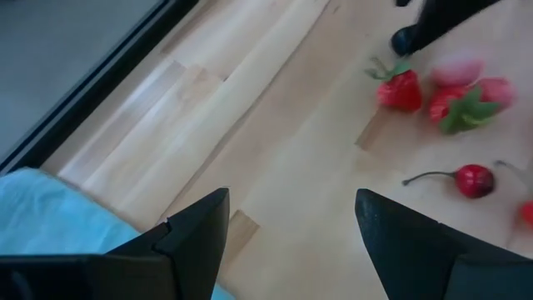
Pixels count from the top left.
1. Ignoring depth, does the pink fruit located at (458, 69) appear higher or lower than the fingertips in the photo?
The pink fruit located at (458, 69) is higher in the photo.
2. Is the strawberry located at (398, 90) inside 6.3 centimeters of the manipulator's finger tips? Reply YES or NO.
NO
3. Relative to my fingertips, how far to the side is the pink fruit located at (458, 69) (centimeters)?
13.0 centimeters to the right.
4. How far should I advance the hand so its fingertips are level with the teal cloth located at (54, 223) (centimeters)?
Around 9.5 centimeters to go.
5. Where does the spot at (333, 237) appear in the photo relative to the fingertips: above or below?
The spot at (333, 237) appears below the fingertips in the photo.
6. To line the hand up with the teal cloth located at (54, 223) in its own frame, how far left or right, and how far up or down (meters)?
You'd move 0.193 meters to the left and 0.079 meters down.
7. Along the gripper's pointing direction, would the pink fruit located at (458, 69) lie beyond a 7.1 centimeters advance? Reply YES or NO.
YES
